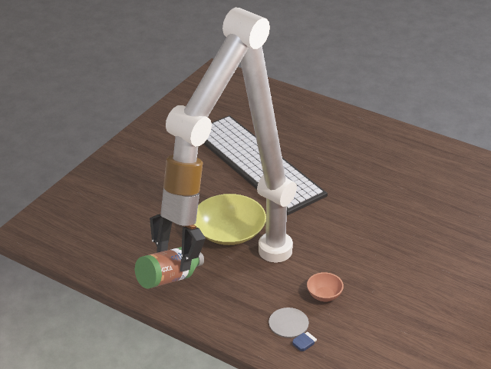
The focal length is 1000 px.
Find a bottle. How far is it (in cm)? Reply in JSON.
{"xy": [163, 267], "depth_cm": 199.5}
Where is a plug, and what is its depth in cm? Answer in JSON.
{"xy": [304, 341], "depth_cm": 215.2}
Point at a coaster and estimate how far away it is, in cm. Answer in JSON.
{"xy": [288, 322], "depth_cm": 220.6}
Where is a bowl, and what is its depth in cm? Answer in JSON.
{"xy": [230, 218], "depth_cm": 248.2}
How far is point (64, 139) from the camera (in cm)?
409.9
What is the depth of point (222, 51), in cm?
191.3
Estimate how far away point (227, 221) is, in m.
2.48
